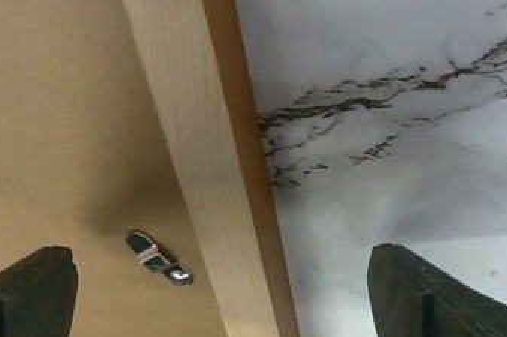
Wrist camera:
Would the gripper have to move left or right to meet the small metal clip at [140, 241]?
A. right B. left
B
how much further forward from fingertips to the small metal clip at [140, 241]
0.4 in.
